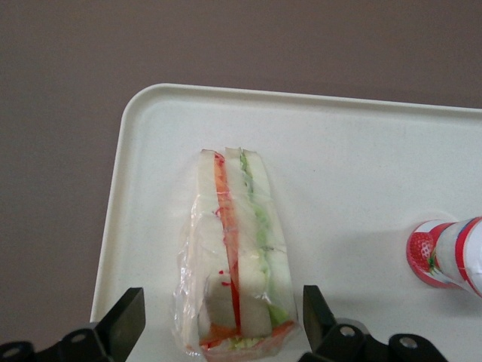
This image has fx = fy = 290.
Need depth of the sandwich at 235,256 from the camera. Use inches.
approx. 5.4 inches
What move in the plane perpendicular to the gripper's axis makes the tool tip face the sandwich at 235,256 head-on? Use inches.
right: 0.3 inches / up: 0.9 inches
